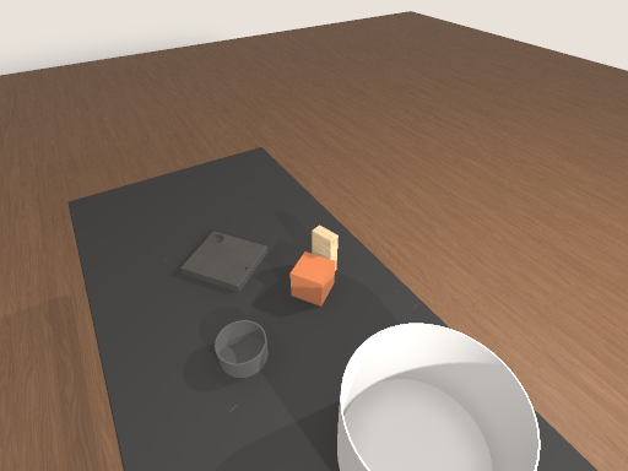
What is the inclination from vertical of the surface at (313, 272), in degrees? 89
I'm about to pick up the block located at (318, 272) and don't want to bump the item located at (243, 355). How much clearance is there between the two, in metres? 0.100
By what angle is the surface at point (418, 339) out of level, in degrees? 90
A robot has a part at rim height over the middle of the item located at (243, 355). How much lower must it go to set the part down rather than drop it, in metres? 0.037
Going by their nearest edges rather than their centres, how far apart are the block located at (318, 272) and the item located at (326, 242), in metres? 0.013
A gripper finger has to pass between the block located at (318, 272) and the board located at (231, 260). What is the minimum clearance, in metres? 0.092
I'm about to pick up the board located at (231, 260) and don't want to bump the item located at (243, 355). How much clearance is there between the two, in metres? 0.093
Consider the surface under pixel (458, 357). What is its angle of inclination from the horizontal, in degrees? 90
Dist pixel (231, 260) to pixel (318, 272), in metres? 0.186
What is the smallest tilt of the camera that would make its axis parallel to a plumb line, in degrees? 48
